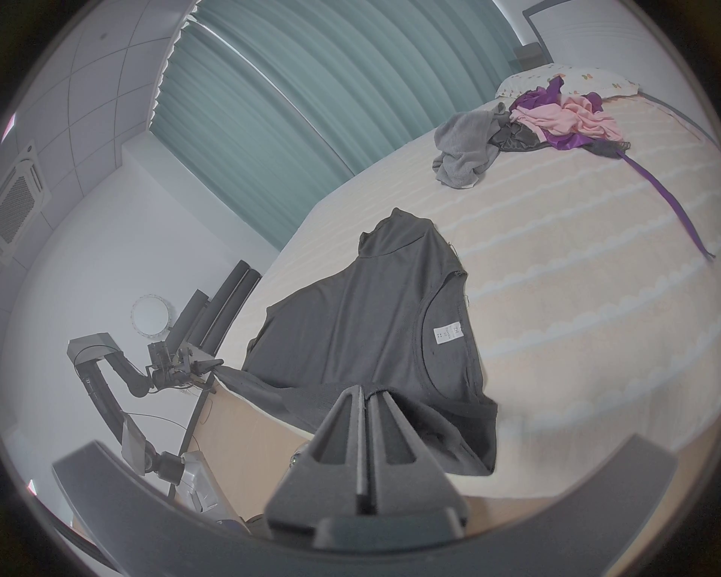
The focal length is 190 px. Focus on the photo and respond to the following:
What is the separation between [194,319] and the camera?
68.36 inches

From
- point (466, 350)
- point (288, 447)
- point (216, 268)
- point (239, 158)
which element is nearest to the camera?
point (466, 350)

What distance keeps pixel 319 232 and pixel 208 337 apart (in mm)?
1935

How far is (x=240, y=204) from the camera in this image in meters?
2.183

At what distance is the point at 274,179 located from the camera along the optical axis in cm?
183.8

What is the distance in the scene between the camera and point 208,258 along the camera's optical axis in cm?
195.3

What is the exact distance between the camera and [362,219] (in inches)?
23.58

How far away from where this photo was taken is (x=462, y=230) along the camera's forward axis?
293mm

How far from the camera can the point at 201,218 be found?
1887 millimetres

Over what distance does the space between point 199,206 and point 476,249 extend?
284.8 cm

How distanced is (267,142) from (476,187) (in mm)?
2035

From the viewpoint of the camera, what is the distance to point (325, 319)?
380mm

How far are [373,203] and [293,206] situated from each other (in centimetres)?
176.7

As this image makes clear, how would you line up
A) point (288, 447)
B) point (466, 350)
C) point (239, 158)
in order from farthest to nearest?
1. point (239, 158)
2. point (288, 447)
3. point (466, 350)

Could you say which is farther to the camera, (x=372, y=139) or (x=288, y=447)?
(x=372, y=139)

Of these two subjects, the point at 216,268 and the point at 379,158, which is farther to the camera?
the point at 216,268

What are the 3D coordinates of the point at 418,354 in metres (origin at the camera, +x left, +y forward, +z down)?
(-0.067, 0.210, 0.075)

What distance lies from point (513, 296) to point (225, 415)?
2.092 meters

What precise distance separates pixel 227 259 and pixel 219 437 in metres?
1.941

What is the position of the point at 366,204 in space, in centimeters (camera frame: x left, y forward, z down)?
(-2.3, 68.5, -31.0)

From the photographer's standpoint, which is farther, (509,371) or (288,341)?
(288,341)

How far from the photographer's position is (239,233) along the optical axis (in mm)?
2259

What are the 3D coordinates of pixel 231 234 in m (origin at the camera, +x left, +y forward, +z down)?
(1.649, 2.177, -0.698)
